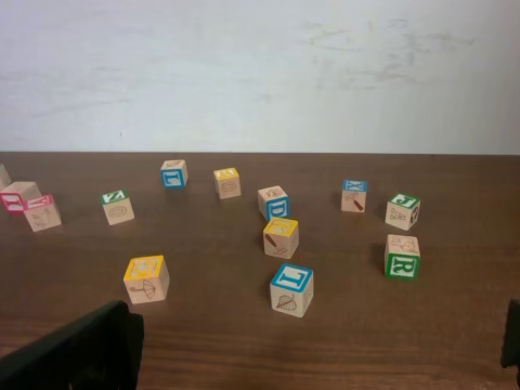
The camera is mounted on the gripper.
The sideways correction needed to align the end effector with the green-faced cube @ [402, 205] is five inches to the right.
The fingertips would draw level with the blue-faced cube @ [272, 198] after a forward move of thirteen inches.
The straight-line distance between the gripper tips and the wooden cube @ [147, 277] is ten inches.
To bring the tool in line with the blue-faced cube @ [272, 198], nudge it left.
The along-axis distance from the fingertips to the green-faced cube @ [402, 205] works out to twelve inches.
